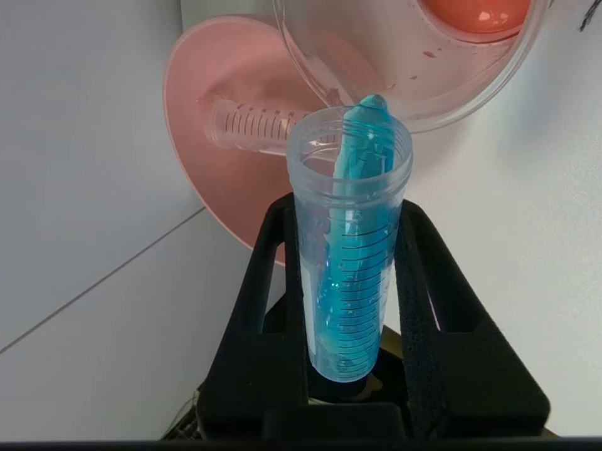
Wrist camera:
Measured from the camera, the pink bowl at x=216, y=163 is 11.2 inches away.
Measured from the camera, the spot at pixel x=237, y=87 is 10.1 inches away.
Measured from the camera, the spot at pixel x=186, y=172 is 10.8 inches away.
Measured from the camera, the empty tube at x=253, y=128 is 9.7 inches away.
